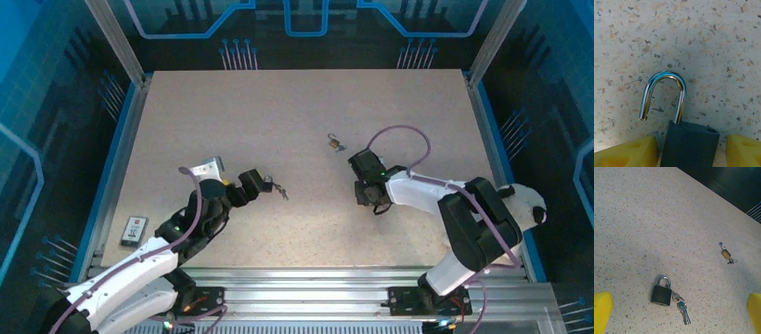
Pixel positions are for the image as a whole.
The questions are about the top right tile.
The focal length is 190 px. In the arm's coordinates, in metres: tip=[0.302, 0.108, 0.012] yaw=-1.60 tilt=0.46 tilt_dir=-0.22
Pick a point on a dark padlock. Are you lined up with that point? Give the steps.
Dark padlock: at (687, 143)
Where the gripper would land: (690, 144)
Gap right in the image: about -0.002 m
Gap up in the image: about 0.005 m
Image right, in the arm's axes = (cos(yaw), sin(yaw)) = (cos(-1.60), sin(-1.60)) = (-0.029, -1.000)
Image up, in the arm's axes = (-sin(yaw), cos(yaw)) = (1.000, -0.029)
Move = gap right * image right + gap up * image up = -0.002 * (-0.029, -1.000) + 0.005 * (1.000, -0.029) = (0.005, 0.002) m
Goal = tip + move = (0.302, 0.108) + (0.005, 0.002) = (0.307, 0.110) m
Length of the move = sqrt(0.005^2 + 0.002^2) = 0.005 m
Lined up (within 0.02 m)? 0.005 < 0.02, so yes
